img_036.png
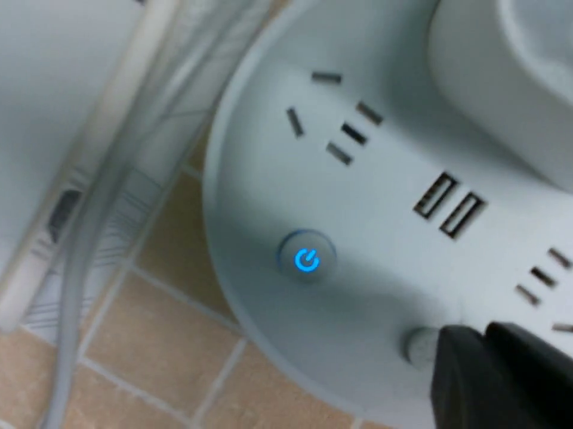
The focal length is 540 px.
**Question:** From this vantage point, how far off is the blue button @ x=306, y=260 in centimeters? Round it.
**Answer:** 15 centimeters.

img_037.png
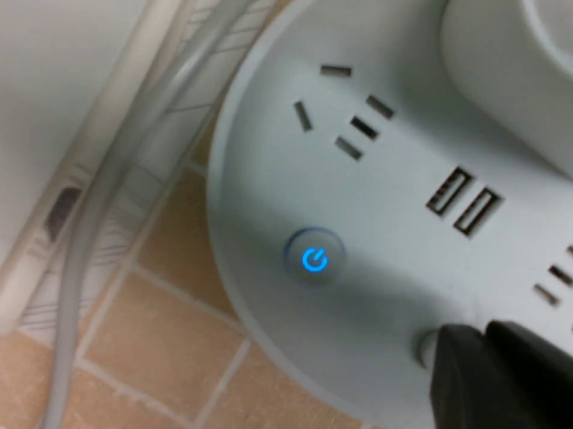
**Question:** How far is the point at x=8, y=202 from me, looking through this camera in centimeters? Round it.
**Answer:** 14 centimeters.

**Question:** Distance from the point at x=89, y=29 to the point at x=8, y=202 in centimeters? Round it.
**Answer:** 5 centimeters.

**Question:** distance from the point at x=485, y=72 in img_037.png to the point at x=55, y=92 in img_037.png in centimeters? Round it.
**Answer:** 11 centimeters.

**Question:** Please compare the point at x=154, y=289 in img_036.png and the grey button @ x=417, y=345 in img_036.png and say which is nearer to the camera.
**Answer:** The grey button @ x=417, y=345 in img_036.png.

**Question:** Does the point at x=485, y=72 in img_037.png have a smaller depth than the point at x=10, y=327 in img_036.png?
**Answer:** Yes.

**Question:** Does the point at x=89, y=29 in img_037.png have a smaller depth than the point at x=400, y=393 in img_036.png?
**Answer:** Yes.

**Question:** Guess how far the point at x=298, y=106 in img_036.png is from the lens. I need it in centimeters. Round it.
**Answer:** 15 centimeters.

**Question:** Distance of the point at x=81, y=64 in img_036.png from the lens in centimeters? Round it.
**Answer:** 14 centimeters.

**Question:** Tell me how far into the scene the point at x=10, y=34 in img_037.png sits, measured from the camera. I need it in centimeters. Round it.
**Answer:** 14 centimeters.

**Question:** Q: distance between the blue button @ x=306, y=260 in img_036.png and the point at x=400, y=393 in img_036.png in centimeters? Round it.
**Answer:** 5 centimeters.

